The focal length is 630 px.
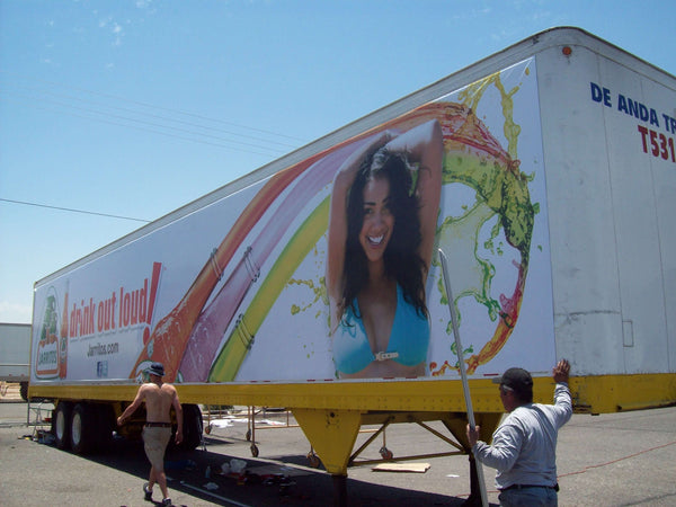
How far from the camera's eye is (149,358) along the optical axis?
9508 mm

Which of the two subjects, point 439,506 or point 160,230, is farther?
point 160,230

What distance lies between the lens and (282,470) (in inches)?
379

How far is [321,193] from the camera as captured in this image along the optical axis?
6.41 meters

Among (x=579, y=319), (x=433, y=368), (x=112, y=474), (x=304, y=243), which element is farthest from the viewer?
(x=112, y=474)

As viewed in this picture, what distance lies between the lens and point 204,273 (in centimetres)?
829

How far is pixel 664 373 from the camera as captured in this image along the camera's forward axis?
4.54 meters

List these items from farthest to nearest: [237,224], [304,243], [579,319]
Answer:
[237,224], [304,243], [579,319]

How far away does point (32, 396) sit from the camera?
577 inches

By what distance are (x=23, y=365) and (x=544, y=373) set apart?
2855cm

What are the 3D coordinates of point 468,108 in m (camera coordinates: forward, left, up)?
(5.07, -1.04, 1.16)

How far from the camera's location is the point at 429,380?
5.00 metres

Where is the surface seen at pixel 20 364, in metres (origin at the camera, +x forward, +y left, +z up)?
(29.30, 14.64, -5.12)

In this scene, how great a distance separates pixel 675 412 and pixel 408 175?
1599 cm

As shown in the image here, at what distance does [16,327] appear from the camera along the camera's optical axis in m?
30.2

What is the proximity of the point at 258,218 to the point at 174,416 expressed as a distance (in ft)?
17.4

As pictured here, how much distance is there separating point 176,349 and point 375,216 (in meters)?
4.36

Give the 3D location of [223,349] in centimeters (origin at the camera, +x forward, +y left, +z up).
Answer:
(769, 139, -117)

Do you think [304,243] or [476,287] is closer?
[476,287]

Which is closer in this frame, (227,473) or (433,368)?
(433,368)

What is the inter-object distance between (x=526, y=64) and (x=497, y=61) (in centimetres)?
31

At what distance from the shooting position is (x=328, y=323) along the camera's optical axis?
6051mm

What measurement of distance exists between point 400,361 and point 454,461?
5.66 m
